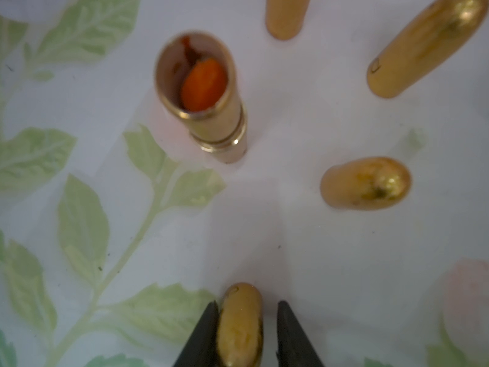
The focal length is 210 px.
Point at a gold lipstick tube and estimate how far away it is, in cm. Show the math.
Position in the image: (441, 28)
Opposite edges: (410, 21), (444, 61)
Span in pixels = √((444 − 410)² + (61 − 21)²) = 52 px
Physical span ≈ 1.7 cm
Distance from the camera = focal length × physical span / span in pixels = 210 × 1.7 / 52 = 6.9 cm
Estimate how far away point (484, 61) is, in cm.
9.4
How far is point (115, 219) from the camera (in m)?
0.101
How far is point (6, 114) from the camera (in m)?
0.102
